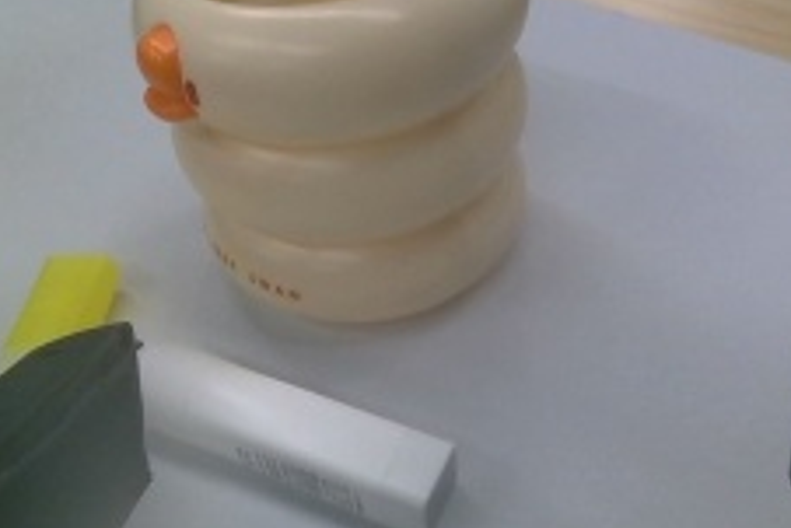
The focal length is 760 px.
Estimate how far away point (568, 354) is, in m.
0.216
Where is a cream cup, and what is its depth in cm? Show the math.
Position in the image: (390, 12)
Edges: (134, 15), (523, 15)
Size in the image = 523 − 134 = 389 px
Physical size ≈ 9.3 cm
Depth = focal length × physical size ÷ size in the image = 760 × 9.3 ÷ 389 = 18.2 cm
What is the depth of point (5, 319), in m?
0.248
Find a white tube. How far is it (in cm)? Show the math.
Position in the image: (334, 452)
Edges: (275, 477), (306, 392)
Size in the image = √((306 − 275)² + (477 − 392)²) = 90 px
Physical size ≈ 2.3 cm
Depth = focal length × physical size ÷ size in the image = 760 × 2.3 ÷ 90 = 19.4 cm
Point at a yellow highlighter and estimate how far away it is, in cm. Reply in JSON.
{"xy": [71, 302], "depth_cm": 22.8}
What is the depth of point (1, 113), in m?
0.336
